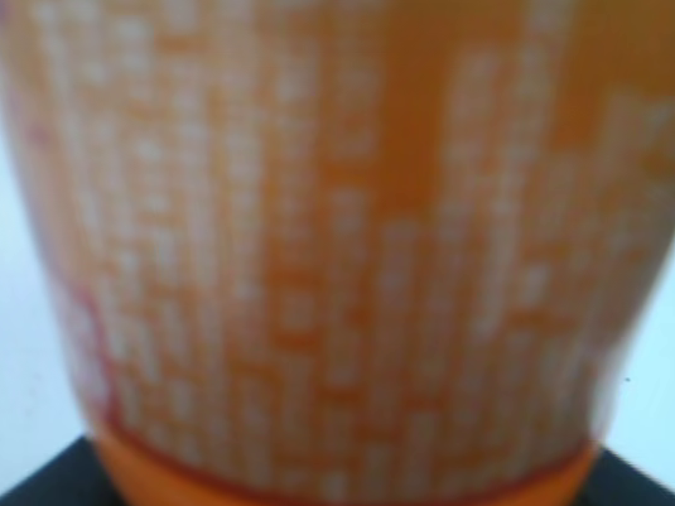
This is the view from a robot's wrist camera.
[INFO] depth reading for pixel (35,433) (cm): 17.3
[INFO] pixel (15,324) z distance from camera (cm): 20.3
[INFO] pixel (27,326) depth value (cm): 20.3
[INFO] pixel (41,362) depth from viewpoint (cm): 19.2
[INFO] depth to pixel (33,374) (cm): 18.9
